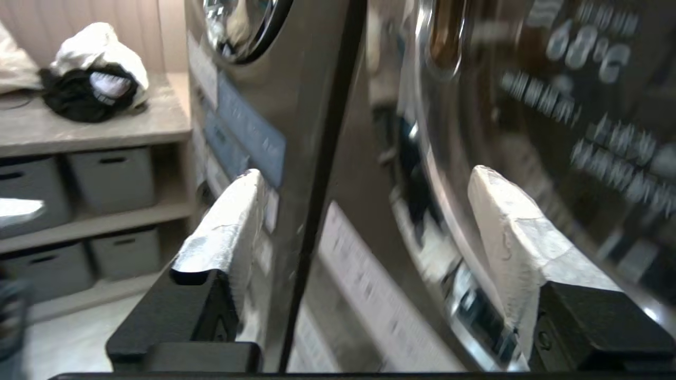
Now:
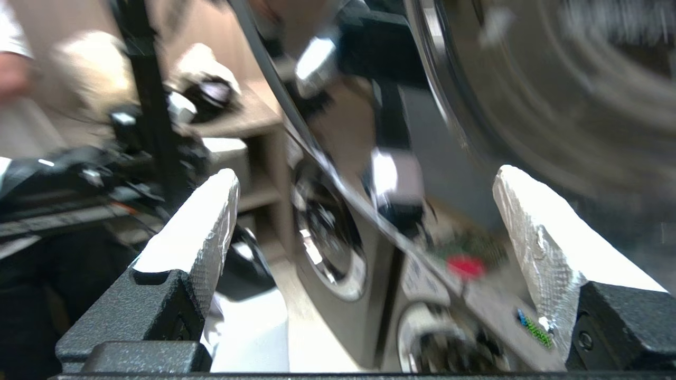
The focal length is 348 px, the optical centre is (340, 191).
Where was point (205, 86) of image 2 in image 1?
[93, 75]
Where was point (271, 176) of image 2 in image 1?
[183, 188]
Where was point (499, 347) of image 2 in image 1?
out of view
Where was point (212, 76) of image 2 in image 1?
[107, 62]
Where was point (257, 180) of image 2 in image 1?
[165, 192]
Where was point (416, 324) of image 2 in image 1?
out of view
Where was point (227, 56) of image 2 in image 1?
[143, 39]
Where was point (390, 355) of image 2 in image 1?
out of view
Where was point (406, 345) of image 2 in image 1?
out of view
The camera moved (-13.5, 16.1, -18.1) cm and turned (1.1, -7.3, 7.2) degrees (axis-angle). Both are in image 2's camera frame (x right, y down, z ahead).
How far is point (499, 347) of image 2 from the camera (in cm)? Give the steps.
In image 1: out of view, so can't triangulate
Estimated depth ≈ 68.5 cm
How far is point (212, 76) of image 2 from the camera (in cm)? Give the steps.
In image 1: (107, 62)
Lens distortion: small
With the camera's turn undone = (107, 62) rotated by (-1.1, 7.3, -7.2) degrees = (155, 104)
Disparity in x = 155 - 212 = -57 px
Pixels from centre = 155 - 340 = -185 px
Depth = (focal length × move right - pixels from centre × move ahead) / disparity = (348 × (-13.5) - (-185) × (-18.1)) / (-57) = (-4698 - 3348.5) / (-57) = -8046.5 / (-57) = 141.2 cm
